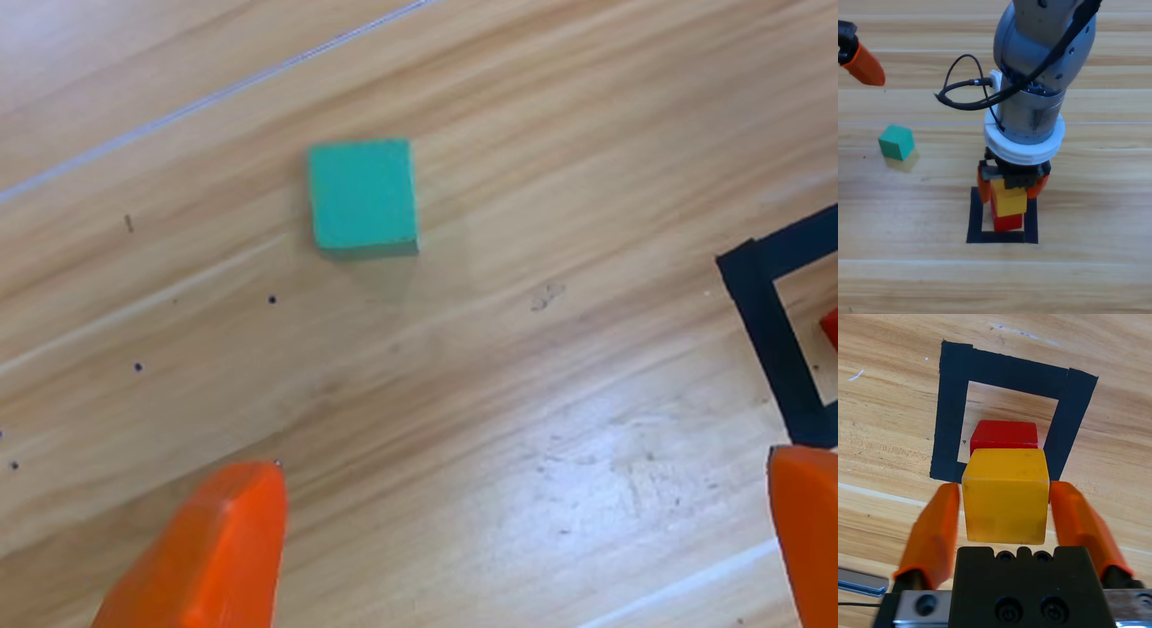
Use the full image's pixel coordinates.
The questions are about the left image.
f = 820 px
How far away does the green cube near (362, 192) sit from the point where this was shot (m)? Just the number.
0.319

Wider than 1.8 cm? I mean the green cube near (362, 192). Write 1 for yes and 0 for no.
1

